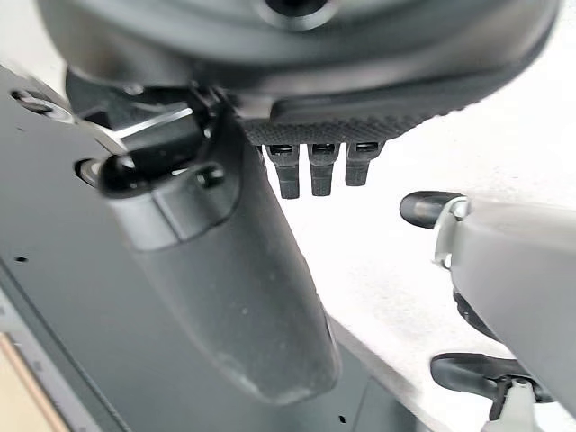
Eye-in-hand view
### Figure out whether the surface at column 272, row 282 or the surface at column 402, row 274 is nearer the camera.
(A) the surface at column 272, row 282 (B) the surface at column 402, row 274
(A) the surface at column 272, row 282

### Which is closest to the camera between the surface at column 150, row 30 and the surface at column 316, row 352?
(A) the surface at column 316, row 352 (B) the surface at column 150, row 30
(B) the surface at column 150, row 30

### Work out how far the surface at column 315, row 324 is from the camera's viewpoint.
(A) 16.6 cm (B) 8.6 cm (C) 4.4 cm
(B) 8.6 cm

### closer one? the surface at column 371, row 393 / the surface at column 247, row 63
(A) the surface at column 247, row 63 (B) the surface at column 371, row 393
(A) the surface at column 247, row 63

